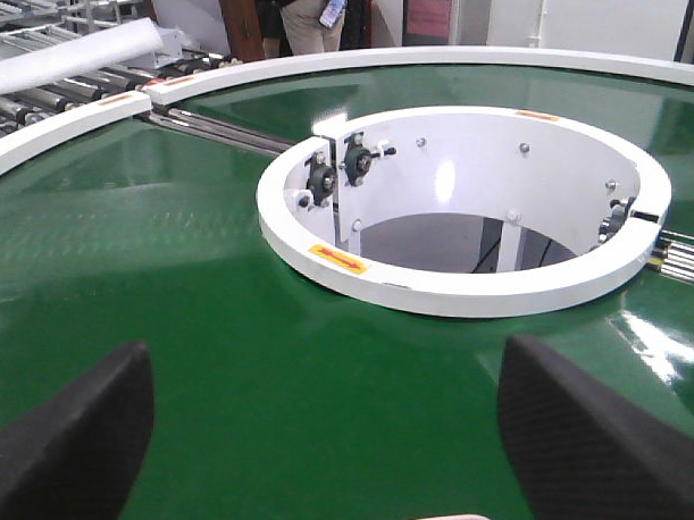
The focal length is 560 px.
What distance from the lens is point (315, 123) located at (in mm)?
1203

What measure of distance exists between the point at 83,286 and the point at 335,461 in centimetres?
40.9

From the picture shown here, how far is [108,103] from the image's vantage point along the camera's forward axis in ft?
3.970

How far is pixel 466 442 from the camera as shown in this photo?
49.7cm

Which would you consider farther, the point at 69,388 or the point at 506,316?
the point at 506,316

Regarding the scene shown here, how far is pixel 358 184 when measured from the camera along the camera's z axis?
3.577ft

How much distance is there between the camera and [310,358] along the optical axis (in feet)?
1.917

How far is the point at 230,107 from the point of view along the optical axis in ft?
4.254

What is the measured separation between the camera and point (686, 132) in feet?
3.565

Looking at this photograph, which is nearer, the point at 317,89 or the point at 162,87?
the point at 162,87

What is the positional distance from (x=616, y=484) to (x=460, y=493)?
1.336 ft

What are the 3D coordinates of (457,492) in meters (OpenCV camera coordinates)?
(0.087, 0.183, 0.458)

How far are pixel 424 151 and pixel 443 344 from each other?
617 mm

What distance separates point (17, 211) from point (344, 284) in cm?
57.0

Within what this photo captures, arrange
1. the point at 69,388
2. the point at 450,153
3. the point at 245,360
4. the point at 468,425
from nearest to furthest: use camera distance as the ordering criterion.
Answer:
the point at 69,388
the point at 468,425
the point at 245,360
the point at 450,153

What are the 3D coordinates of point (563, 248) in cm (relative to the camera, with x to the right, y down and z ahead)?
(42.3, -2.4, 111.5)

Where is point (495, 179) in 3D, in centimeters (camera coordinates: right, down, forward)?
(29.8, -16.2, 113.2)

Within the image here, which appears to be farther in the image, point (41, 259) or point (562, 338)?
point (41, 259)

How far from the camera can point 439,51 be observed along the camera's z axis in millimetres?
1562

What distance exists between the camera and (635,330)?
1.998ft

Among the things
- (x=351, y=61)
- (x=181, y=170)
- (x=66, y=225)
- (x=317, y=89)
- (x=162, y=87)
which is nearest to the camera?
(x=66, y=225)

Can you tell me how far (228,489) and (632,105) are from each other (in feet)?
3.831

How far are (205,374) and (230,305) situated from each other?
0.357ft
